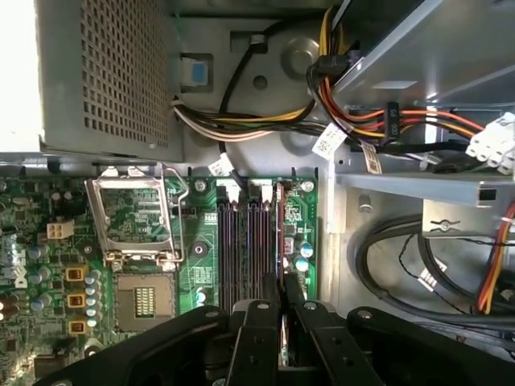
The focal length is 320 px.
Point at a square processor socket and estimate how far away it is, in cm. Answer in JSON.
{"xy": [146, 303], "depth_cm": 21.9}
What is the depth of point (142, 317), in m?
0.220
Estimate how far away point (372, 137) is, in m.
0.194
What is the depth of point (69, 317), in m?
0.218
